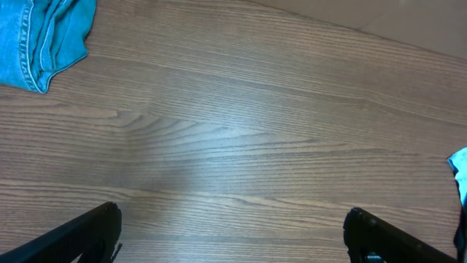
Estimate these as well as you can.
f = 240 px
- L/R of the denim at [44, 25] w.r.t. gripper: left
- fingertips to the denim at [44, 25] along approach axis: 0.302m
